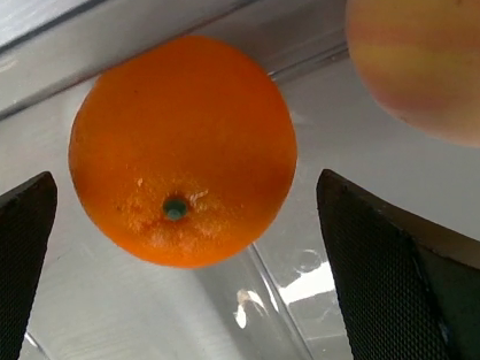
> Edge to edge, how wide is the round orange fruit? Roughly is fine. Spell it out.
seven centimetres
